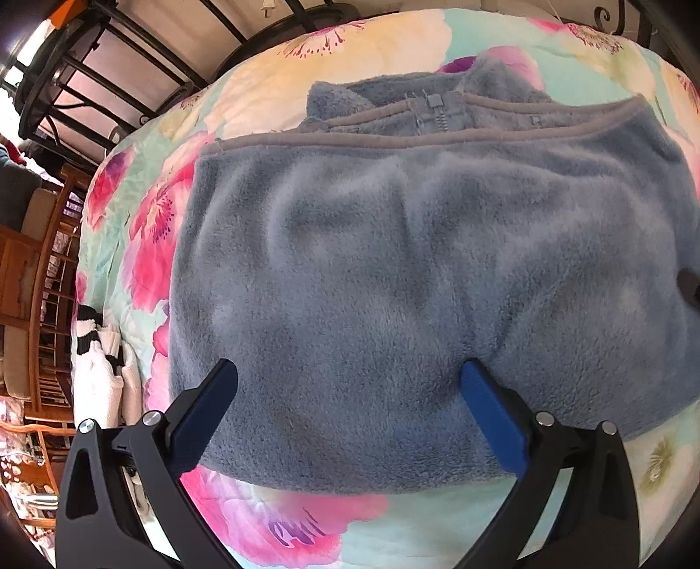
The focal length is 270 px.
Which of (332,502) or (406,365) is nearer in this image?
(406,365)

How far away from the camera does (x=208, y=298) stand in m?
0.13

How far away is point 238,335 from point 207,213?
0.07m

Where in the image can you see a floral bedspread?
[284, 516]

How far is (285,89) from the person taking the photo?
19.4 centimetres

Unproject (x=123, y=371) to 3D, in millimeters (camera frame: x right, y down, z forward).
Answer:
(-226, 84, 190)

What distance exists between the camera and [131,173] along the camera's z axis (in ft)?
0.93

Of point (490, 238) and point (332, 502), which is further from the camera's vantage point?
point (332, 502)

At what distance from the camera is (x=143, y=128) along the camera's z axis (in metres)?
0.29

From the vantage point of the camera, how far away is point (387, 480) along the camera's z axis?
10.1 centimetres

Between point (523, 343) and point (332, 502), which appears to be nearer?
point (523, 343)

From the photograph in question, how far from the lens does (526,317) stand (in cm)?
9.0

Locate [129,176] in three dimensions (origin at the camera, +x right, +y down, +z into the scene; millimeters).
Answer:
(-336, -171, 285)

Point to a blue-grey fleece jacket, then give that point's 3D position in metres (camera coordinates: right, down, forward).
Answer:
(415, 279), at (0.027, -0.003, 0.107)

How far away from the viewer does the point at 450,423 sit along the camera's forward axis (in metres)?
0.10

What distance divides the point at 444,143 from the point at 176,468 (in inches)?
6.66

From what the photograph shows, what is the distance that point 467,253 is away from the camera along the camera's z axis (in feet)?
0.33

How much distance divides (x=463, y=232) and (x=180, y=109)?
0.42 metres

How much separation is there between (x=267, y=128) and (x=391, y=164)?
0.461ft
